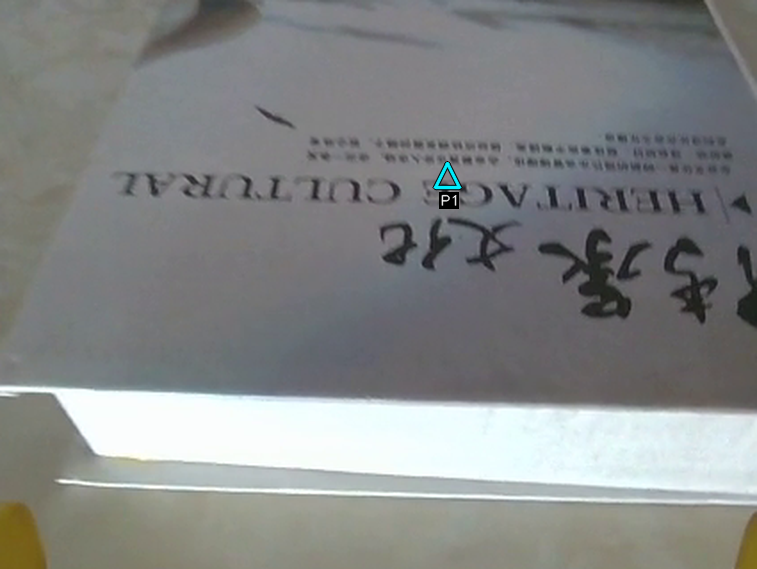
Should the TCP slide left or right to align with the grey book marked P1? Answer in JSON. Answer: {"estimate": "right"}
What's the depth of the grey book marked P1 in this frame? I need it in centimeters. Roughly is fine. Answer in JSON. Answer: {"estimate_cm": 16}
